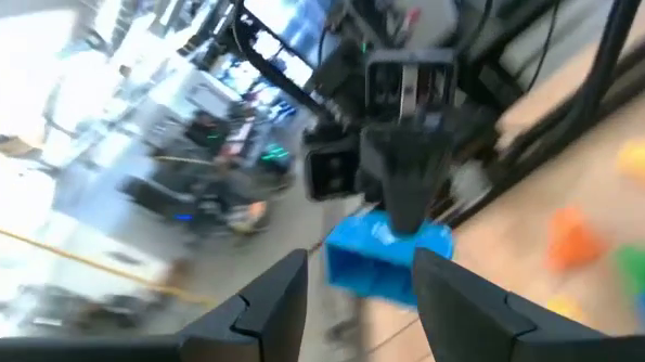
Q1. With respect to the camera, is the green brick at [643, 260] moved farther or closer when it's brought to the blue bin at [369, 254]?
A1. closer

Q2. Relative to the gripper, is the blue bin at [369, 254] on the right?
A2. yep

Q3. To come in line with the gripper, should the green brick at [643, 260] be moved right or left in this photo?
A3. left

